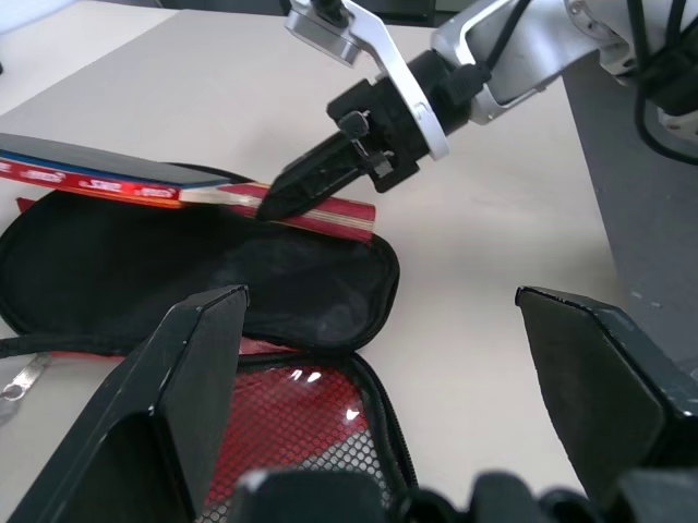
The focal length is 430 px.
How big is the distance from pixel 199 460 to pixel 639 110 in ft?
0.93

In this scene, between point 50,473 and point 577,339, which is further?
point 577,339

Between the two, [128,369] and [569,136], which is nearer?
[128,369]

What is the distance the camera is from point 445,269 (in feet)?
0.94

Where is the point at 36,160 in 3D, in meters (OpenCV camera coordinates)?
(-0.178, -0.060, 0.244)

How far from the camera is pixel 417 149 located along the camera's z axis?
0.779 ft

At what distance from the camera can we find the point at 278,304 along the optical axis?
256mm

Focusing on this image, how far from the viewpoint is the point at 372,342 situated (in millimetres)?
251

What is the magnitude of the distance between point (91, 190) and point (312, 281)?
0.457ft

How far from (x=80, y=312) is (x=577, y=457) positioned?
10.60 inches

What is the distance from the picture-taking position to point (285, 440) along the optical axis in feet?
0.69

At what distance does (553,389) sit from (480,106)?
0.20 m

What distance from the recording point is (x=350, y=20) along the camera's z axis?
213 millimetres

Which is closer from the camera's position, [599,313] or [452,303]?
[599,313]

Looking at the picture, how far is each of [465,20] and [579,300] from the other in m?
0.20

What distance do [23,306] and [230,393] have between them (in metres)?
0.24

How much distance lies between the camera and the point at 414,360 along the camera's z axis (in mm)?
243

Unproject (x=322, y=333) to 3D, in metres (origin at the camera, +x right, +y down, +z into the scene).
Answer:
(-0.014, 0.038, 0.240)

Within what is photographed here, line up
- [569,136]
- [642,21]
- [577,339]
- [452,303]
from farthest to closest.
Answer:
[569,136] → [452,303] → [642,21] → [577,339]

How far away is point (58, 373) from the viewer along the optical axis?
0.24m

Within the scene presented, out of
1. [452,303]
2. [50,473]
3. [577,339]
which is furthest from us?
[452,303]

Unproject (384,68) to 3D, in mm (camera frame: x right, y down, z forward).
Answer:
(18, -100, 219)

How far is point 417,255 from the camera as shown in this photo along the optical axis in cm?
29.7
